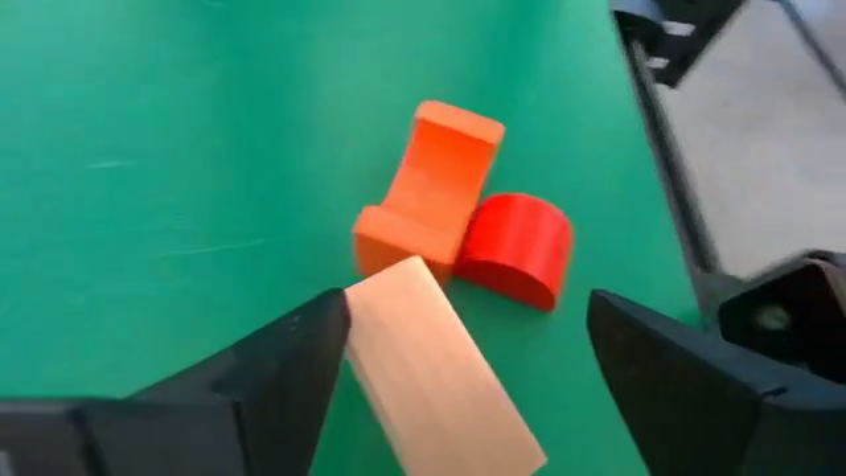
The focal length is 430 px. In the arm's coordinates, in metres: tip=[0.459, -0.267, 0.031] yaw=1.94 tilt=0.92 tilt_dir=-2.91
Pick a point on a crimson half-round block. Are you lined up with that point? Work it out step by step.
Crimson half-round block: pixel (518, 238)
Going straight down, the gripper lands at: (450, 342)
Error right in the picture ≈ 0.016 m
Error up in the picture ≈ 0.024 m
Picture right, in the arm's axes = (cos(yaw), sin(yaw)) = (cos(1.94), sin(1.94)) = (-0.361, 0.933)
Picture up, in the arm's axes = (-sin(yaw), cos(yaw)) = (-0.933, -0.361)
Move = error right × picture right + error up × picture up = 0.016 × (-0.361, 0.933) + 0.024 × (-0.933, -0.361) = (-0.028, 0.006) m
Goal = tip + move = (0.459, -0.267) + (-0.028, 0.006) = (0.431, -0.261) m
Distance to move = √((-0.028)² + 0.006²) = 0.029 m
Lined up (within 0.02 m)? 0.029 ≥ 0.02, so no
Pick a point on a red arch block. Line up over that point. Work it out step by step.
Red arch block: pixel (406, 226)
Going straight down, the gripper lands at: (450, 342)
Error right in the picture ≈ -0.017 m
Error up in the picture ≈ 0.020 m
Picture right, in the arm's axes = (cos(yaw), sin(yaw)) = (cos(1.94), sin(1.94)) = (-0.361, 0.933)
Picture up, in the arm's axes = (-sin(yaw), cos(yaw)) = (-0.933, -0.361)
Move = error right × picture right + error up × picture up = -0.017 × (-0.361, 0.933) + 0.020 × (-0.933, -0.361) = (-0.013, -0.023) m
Goal = tip + move = (0.459, -0.267) + (-0.013, -0.023) = (0.446, -0.290) m
Distance to move = √((-0.013)² + (-0.023)²) = 0.026 m
Lined up before moving (within 0.02 m)? 0.026 ≥ 0.02, so no
